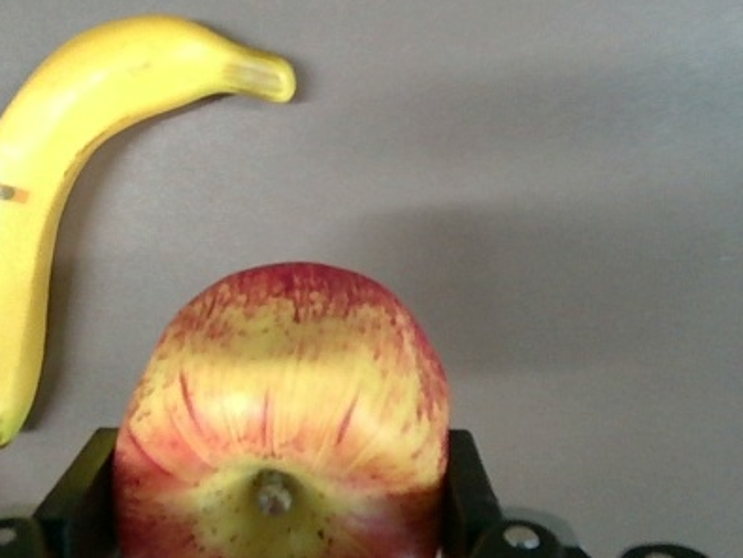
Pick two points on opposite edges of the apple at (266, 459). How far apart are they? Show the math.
True span ≈ 6.2 cm
Edge pixels: (114, 459), (447, 459)
Span in pixels = 447 − 114 = 333 px
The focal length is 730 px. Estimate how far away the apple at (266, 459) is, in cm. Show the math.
Depth = focal length × true span / span in pixels = 730 × 6.2 / 333 = 13.6 cm
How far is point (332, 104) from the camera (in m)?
0.29
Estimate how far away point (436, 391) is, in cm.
14.0
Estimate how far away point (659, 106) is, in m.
0.29
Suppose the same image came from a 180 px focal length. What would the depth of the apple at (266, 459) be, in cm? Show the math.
Depth = focal length × true span / span in pixels = 180 × 6.2 / 333 = 3.4 cm
